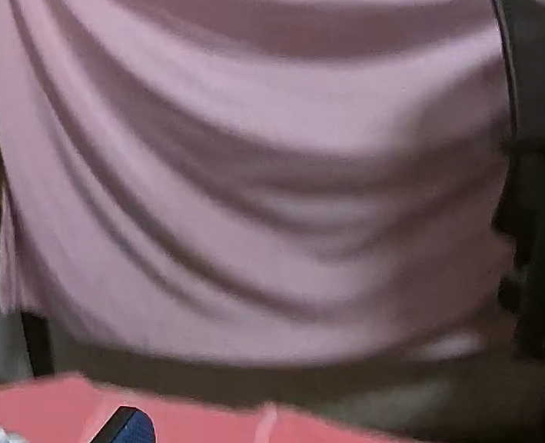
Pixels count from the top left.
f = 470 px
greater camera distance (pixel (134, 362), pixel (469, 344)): Pixel (134, 362)
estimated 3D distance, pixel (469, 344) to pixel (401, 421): 269 millimetres
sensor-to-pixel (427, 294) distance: 916 millimetres
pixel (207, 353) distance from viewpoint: 978 millimetres
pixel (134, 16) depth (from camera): 943 millimetres
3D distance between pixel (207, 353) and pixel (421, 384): 495 millimetres
